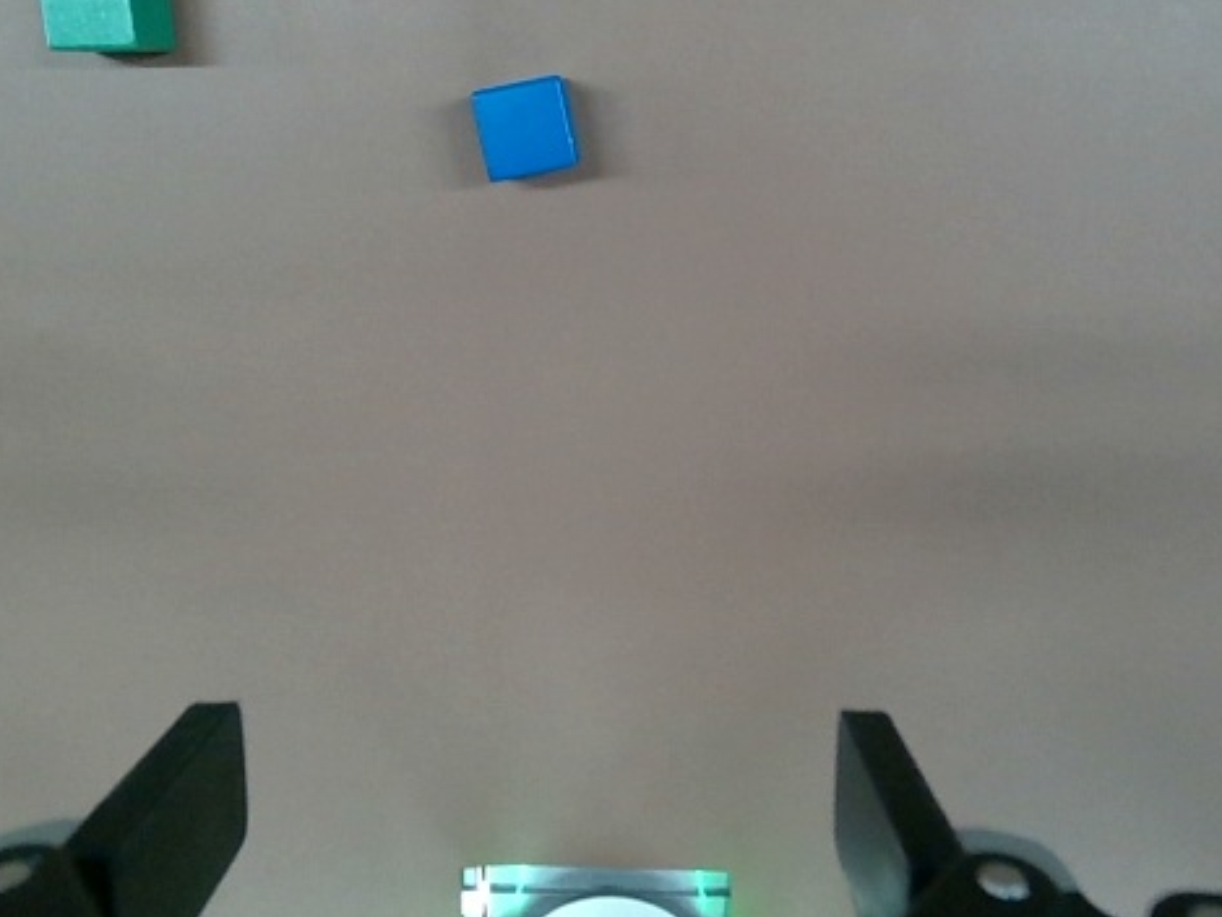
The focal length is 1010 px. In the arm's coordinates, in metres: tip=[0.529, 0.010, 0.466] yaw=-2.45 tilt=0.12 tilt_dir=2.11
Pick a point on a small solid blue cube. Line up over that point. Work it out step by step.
Small solid blue cube: at (527, 139)
Going straight down, the gripper lands at: (606, 286)
Gap right in the image ≈ -0.042 m
Gap up in the image ≈ 0.089 m
Image right, in the arm's axes = (cos(yaw), sin(yaw)) = (cos(-2.45), sin(-2.45)) = (-0.770, -0.638)
Image up, in the arm's axes = (-sin(yaw), cos(yaw)) = (0.638, -0.770)
Move = gap right × image right + gap up × image up = -0.042 × (-0.770, -0.638) + 0.089 × (0.638, -0.770) = (0.089, -0.042) m
New position = tip + move = (0.529, 0.010) + (0.089, -0.042) = (0.618, -0.032) m
Length of the move = √(0.089² + (-0.042)²) = 0.098 m
Already lined up (within 0.02 m)? 0.098 ≥ 0.02, so no
